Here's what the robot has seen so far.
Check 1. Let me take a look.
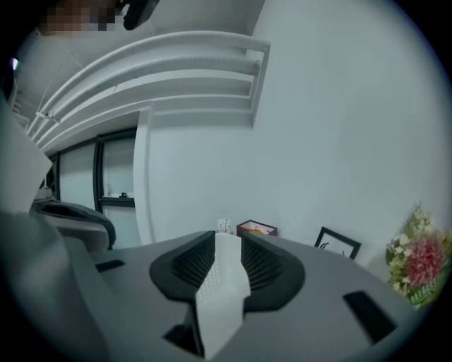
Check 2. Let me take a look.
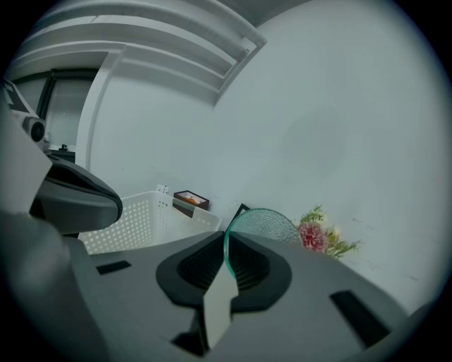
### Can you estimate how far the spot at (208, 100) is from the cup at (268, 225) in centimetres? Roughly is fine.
99cm.

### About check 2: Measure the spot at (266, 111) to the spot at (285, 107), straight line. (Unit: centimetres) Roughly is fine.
8cm.

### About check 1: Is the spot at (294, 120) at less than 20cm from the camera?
No.

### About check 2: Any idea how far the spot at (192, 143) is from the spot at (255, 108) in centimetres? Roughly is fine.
56cm.

